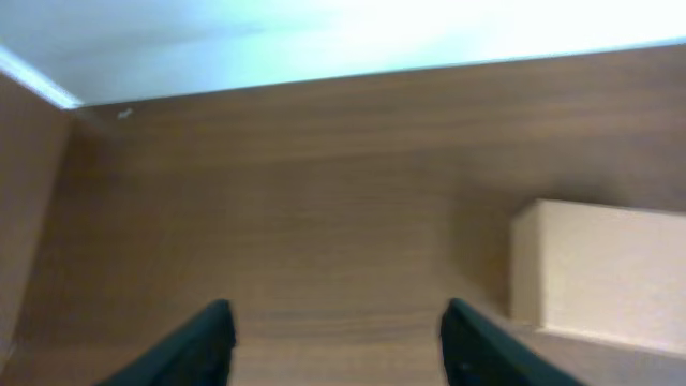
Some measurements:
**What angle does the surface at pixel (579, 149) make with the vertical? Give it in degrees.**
90°

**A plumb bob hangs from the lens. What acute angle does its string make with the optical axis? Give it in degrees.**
22°

